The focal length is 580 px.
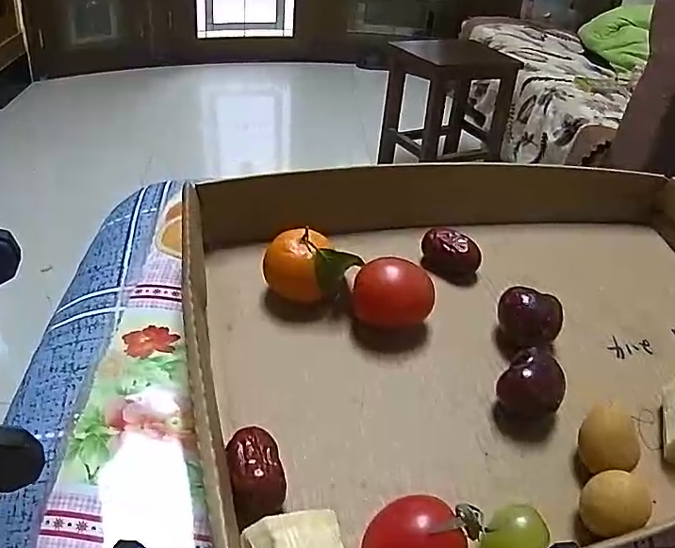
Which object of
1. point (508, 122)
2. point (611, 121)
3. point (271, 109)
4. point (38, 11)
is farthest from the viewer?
point (38, 11)

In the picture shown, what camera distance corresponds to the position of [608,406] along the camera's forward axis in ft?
0.668

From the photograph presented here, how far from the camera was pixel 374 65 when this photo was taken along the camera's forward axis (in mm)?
3088

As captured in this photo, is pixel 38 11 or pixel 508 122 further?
pixel 38 11

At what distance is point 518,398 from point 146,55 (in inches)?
126.86

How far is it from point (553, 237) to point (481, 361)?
120mm

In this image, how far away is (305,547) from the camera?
0.154 m

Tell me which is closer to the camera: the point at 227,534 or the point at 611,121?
the point at 227,534

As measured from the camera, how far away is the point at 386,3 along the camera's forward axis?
2864mm

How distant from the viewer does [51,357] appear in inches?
9.42

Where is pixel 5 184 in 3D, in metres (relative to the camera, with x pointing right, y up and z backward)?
(-1.294, 0.411, -2.017)

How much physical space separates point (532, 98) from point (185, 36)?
6.374 ft

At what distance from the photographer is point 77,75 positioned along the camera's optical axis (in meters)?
2.963

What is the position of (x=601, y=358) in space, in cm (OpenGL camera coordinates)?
(12.5, -3.6, -25.3)

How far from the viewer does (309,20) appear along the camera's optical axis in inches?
114.44

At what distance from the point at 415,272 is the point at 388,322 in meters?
0.024

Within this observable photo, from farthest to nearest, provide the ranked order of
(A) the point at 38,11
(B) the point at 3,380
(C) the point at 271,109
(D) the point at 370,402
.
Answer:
(A) the point at 38,11 → (C) the point at 271,109 → (B) the point at 3,380 → (D) the point at 370,402

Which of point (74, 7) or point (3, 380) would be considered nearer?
point (3, 380)

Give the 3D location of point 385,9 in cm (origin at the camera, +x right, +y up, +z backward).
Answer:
(24.4, 143.2, -289.2)

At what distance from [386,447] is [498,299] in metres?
0.106

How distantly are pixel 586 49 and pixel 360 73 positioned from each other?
116.5 centimetres

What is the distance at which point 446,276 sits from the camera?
288mm

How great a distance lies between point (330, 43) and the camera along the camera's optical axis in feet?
9.839
